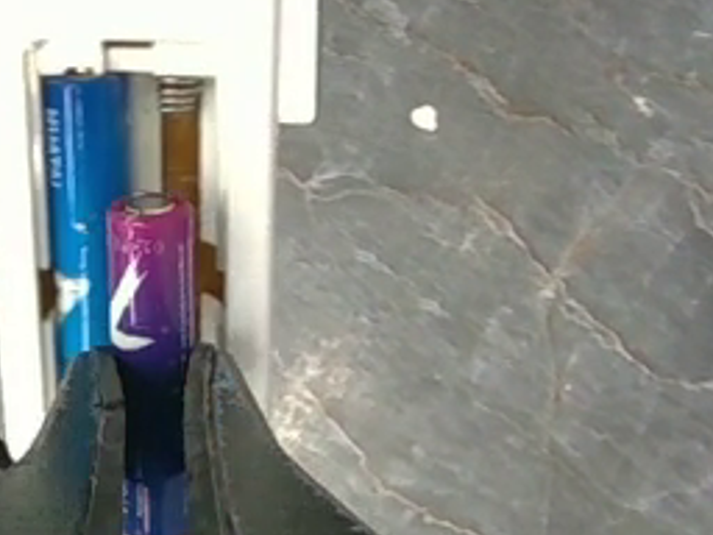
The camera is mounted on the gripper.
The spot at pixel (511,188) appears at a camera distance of 33 cm.
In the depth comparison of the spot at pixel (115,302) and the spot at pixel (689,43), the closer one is the spot at pixel (115,302).
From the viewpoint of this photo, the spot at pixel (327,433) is 34 cm away.
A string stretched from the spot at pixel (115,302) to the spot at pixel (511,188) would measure 20 cm.
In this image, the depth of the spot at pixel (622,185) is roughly 33 cm.
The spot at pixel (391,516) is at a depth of 35 cm.
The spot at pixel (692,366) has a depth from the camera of 34 cm.
